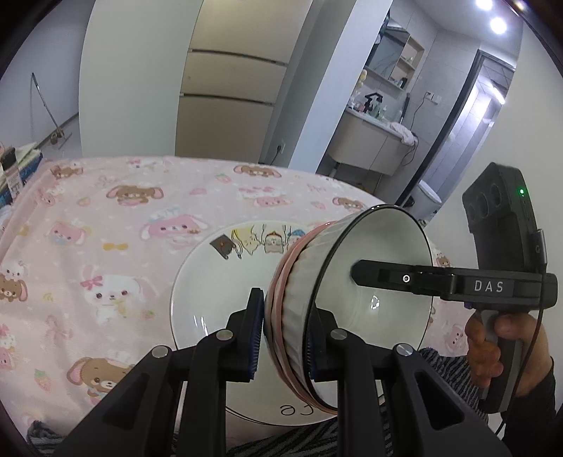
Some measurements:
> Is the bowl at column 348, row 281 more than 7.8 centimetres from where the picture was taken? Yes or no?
yes
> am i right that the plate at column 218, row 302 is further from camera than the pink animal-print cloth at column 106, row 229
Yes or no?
no
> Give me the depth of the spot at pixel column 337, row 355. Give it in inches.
roughly 3 inches
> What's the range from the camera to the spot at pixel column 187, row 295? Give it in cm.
roughly 16 centimetres
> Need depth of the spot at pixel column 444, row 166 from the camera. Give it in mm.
roughly 2485 millimetres
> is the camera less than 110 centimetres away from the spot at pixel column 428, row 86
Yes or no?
no
